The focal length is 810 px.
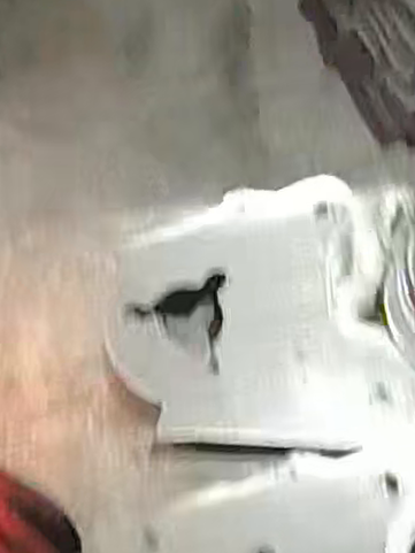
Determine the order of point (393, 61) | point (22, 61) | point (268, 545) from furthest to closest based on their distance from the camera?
point (22, 61), point (393, 61), point (268, 545)

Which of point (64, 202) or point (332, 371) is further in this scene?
point (64, 202)

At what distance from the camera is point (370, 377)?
39.8cm

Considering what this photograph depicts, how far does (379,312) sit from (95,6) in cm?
27.9

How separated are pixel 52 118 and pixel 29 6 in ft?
0.29

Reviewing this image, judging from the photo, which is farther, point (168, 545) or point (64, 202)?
point (64, 202)

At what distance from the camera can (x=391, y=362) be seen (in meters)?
0.40

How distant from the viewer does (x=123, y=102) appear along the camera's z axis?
50.0 cm

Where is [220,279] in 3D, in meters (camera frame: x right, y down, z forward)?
(0.007, 0.001, 0.417)

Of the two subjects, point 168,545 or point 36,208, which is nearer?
point 168,545

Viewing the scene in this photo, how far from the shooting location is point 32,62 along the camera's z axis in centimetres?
50.8

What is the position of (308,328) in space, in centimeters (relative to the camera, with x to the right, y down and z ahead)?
(5.1, 2.5, 40.7)

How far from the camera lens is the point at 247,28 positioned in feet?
1.71

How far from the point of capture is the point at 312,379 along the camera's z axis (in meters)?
0.40

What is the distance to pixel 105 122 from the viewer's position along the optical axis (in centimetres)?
49.4

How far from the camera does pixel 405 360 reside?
0.40 meters

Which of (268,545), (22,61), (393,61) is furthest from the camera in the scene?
(22,61)

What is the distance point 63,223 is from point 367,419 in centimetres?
20.7

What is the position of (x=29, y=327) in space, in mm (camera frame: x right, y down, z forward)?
(-100, 27, 469)

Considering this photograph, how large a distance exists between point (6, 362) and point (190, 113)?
185mm

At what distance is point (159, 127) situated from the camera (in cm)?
50.0

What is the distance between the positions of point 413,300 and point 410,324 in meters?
0.01
